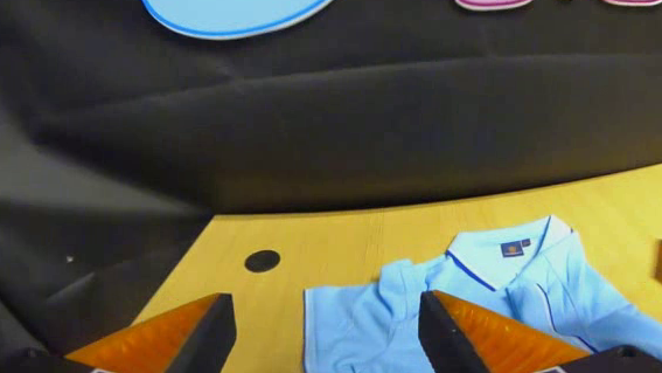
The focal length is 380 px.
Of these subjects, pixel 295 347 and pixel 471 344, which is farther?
pixel 295 347

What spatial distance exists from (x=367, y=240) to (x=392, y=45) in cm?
30.4

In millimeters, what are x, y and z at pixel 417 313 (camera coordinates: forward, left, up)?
(389, -95, -164)

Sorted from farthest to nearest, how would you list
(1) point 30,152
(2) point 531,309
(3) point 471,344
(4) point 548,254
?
(1) point 30,152, (4) point 548,254, (2) point 531,309, (3) point 471,344

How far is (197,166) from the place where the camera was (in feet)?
1.745

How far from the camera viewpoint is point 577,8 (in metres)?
0.322

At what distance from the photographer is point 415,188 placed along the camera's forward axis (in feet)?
1.786

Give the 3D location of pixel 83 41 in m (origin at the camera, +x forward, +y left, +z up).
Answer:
(0.378, 0.329, 0.202)

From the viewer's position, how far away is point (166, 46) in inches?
15.20

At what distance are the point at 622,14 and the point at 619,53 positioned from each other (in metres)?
0.060

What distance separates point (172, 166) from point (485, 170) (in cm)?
46.5

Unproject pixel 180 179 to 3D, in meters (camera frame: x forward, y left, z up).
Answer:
(0.554, 0.236, 0.007)

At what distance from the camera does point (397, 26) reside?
1.188 feet

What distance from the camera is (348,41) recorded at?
0.378 metres

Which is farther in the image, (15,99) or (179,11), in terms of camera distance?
(15,99)

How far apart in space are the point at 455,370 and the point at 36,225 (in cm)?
66.7

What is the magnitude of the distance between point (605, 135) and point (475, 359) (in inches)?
20.75

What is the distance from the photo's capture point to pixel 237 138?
489 millimetres

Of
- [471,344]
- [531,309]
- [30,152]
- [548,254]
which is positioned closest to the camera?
[471,344]

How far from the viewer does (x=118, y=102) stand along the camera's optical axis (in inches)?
17.18

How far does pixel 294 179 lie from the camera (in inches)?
21.42

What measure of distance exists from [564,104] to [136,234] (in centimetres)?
71.4

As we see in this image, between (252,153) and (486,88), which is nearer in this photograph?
(486,88)
